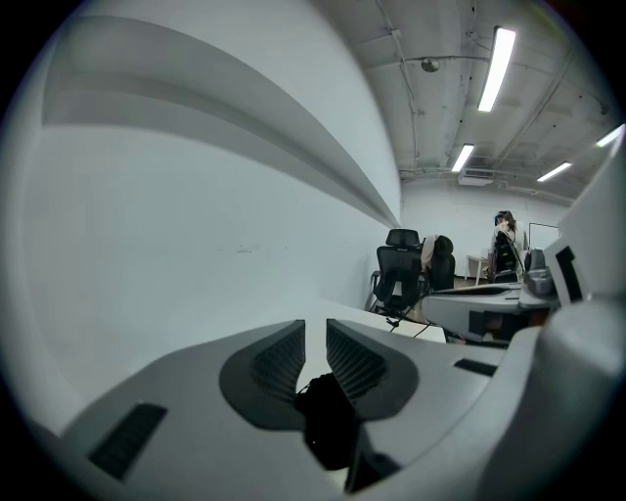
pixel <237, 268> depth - 39.5 cm
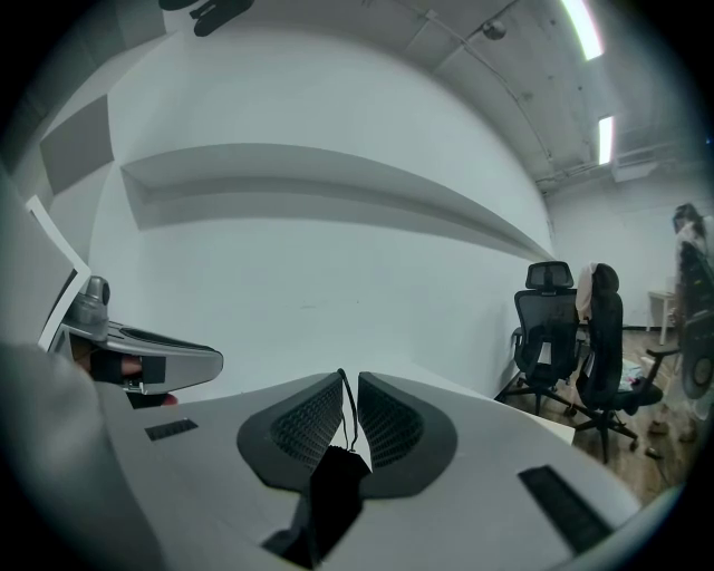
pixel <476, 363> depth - 88.6 cm
